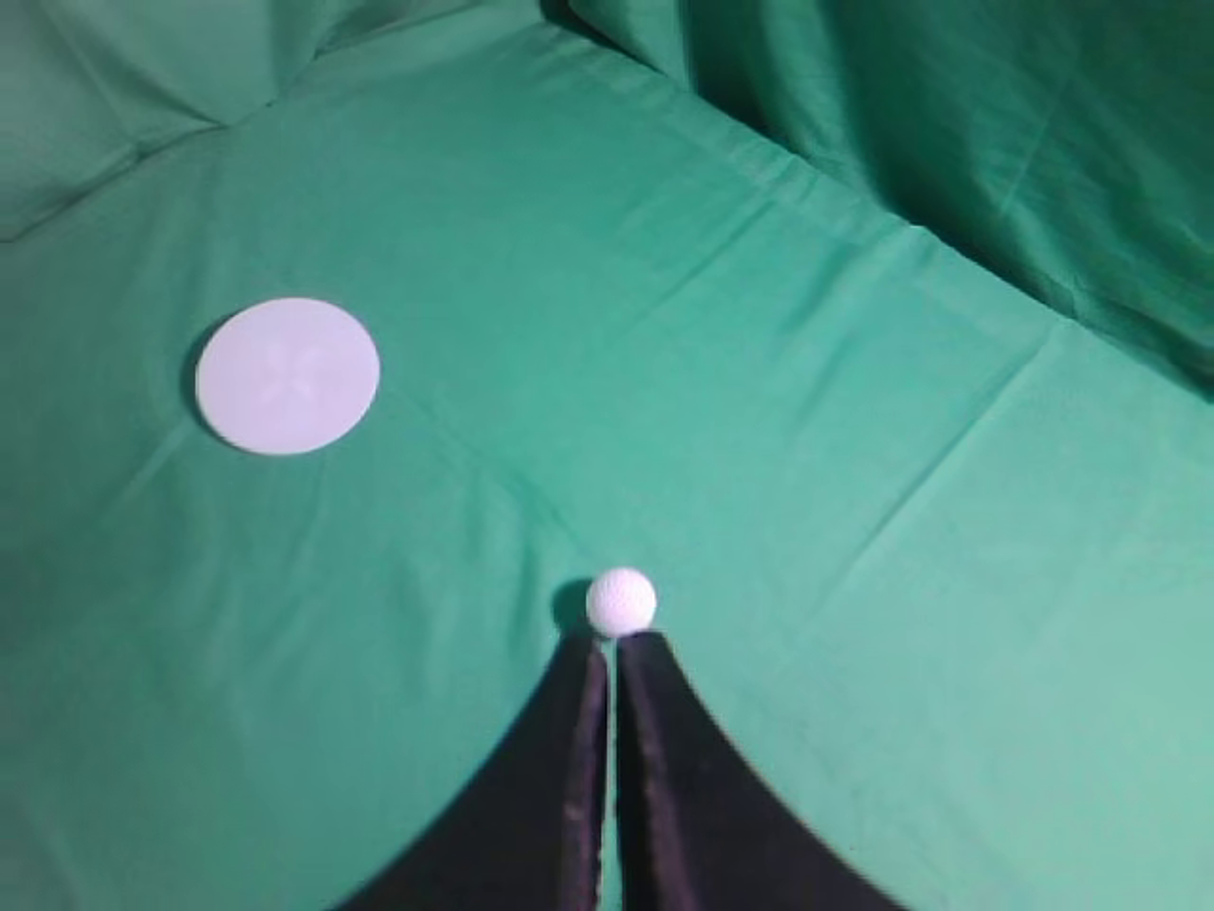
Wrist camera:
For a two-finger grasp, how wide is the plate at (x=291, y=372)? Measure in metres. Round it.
0.13 metres.
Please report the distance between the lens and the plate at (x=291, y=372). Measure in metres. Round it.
0.65 metres.
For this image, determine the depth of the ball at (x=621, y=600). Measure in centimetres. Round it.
53 centimetres.
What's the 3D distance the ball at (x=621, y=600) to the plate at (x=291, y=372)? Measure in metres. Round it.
0.29 metres.
